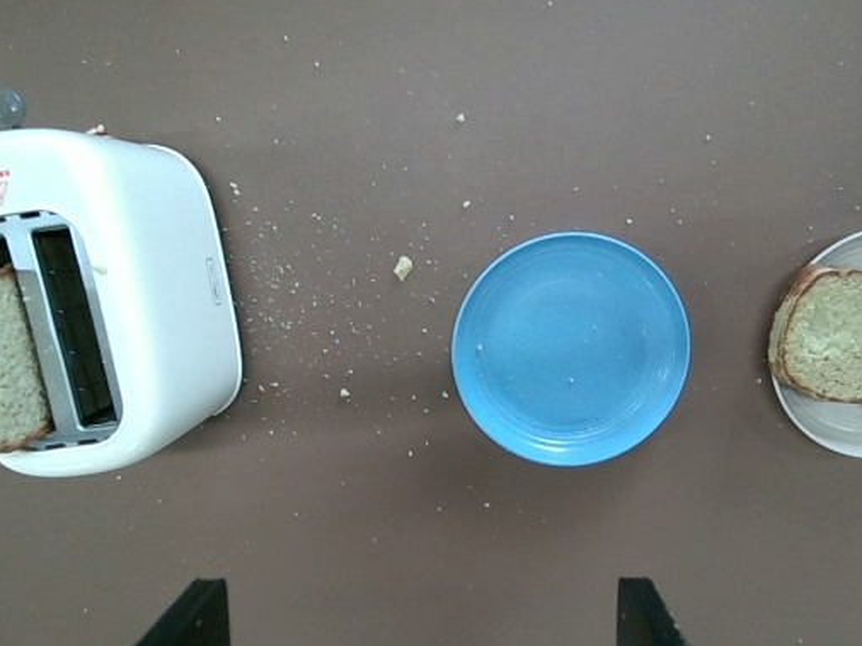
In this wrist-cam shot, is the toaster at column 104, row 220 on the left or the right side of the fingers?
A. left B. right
A
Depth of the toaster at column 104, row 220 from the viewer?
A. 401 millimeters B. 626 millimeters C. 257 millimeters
A
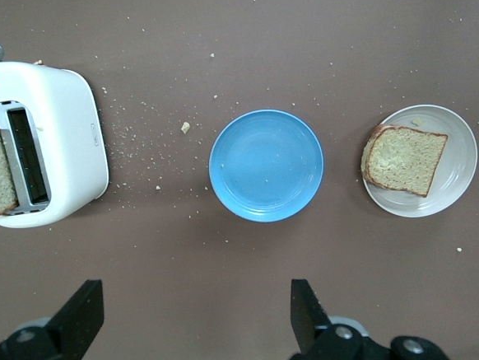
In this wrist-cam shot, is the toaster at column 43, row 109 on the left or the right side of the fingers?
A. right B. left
B
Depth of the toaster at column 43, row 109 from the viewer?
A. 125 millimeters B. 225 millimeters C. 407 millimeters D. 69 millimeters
C
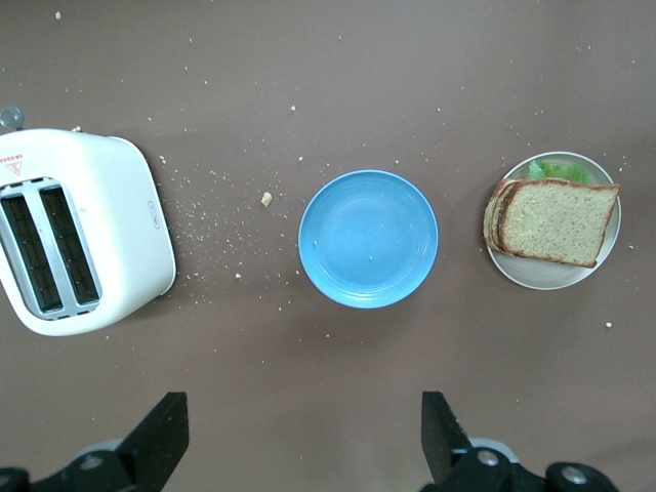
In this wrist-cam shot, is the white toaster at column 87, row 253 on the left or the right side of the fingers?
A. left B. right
A
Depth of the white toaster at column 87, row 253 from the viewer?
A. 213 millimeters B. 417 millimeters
B
